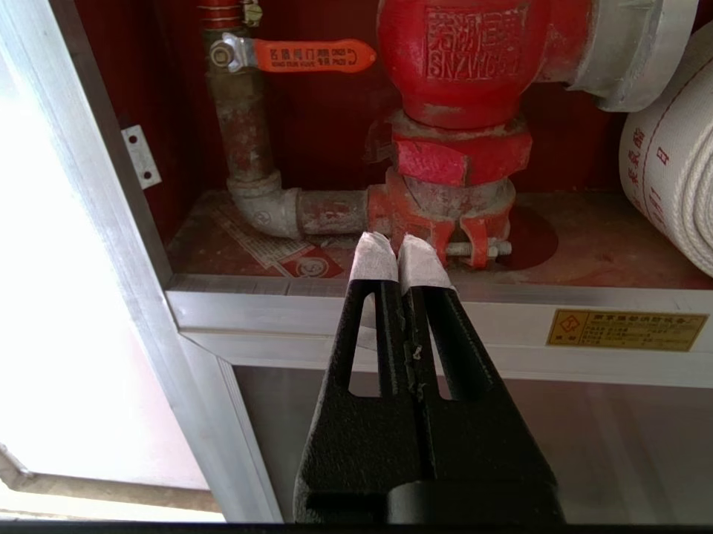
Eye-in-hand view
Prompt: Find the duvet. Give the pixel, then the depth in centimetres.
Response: I can't see the duvet here.

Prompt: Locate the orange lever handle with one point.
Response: 312,55

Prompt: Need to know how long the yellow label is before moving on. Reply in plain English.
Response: It measures roughly 9.2 centimeters.

